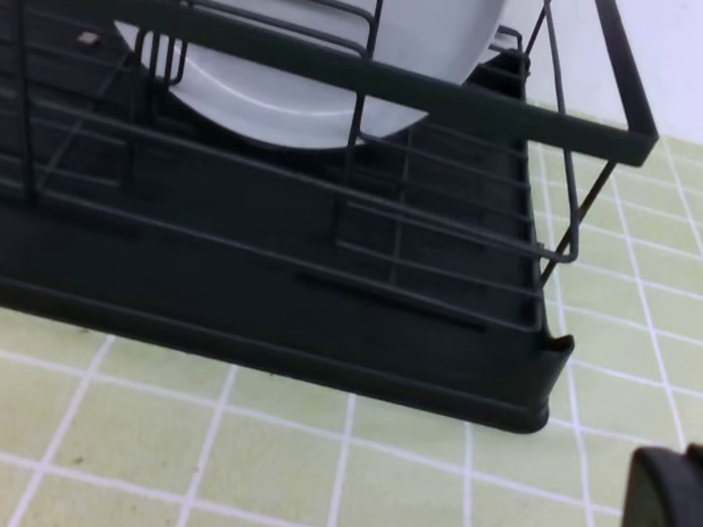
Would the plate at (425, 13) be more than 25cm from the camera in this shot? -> yep
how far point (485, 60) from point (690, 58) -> roughly 14.7cm
